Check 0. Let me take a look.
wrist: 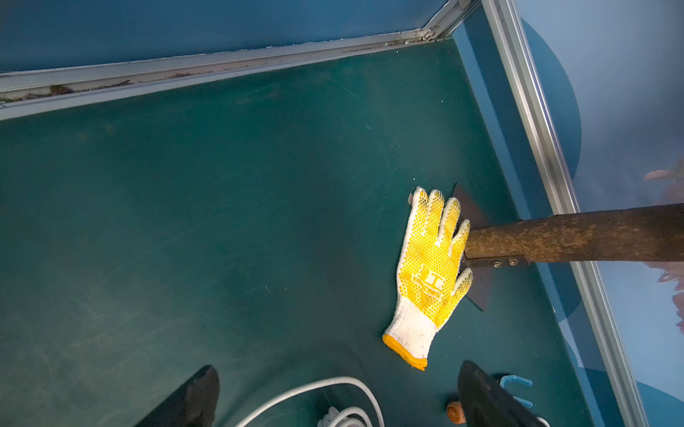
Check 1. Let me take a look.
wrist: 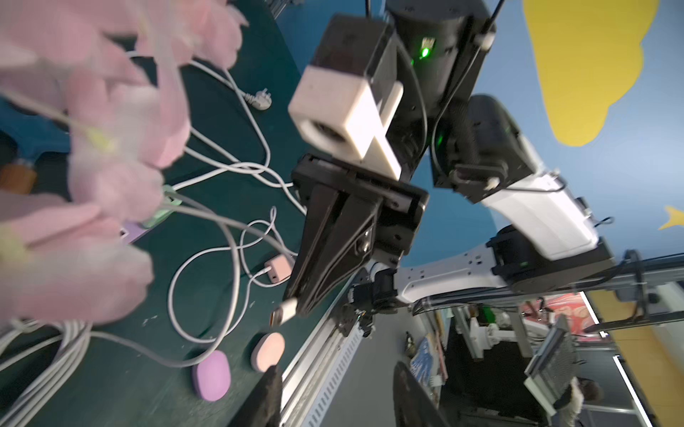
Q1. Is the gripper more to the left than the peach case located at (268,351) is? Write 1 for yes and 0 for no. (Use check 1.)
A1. 0

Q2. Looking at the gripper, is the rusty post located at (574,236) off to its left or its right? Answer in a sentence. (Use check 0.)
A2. I'd say right.

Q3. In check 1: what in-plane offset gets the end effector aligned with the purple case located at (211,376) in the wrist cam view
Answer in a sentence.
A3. Move 169 mm left and 218 mm down.

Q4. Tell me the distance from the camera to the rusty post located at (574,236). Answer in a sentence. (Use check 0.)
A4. It's about 262 mm away.

